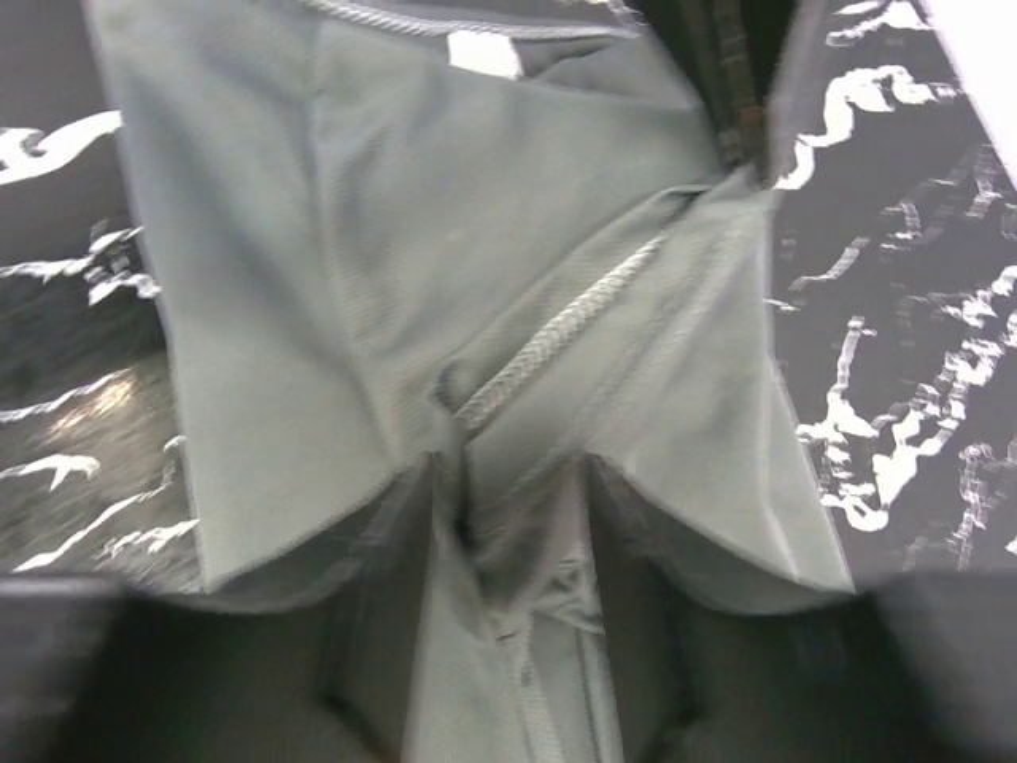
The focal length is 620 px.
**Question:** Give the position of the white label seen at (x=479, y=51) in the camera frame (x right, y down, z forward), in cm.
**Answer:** (-1.3, -12.0, 22.0)

